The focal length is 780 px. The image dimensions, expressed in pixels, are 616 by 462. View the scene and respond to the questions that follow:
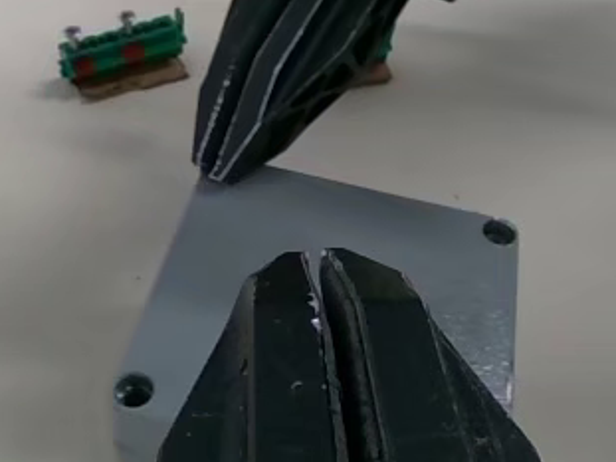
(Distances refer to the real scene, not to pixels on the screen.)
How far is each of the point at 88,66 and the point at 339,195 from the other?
10.8 centimetres

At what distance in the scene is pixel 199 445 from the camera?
0.063m

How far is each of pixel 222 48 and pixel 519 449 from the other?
0.462ft

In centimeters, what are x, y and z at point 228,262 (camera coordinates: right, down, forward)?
(-1.5, 0.6, 14.5)

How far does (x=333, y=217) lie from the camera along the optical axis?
15.6cm

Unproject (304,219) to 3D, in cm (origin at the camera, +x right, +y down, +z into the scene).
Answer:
(-0.1, -0.2, 15.4)

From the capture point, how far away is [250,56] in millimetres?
181

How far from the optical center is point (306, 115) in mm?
184

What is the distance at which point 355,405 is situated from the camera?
0.067 metres

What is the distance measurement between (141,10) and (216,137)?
0.113m

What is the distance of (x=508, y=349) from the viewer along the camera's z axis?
141 mm

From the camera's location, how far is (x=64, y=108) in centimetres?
23.4

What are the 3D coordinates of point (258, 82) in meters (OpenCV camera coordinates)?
(-0.011, -0.034, 0.177)

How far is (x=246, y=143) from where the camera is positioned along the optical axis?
0.174 metres

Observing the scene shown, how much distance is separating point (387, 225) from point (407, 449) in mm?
97

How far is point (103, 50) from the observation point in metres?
0.223

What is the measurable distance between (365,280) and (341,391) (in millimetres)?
15
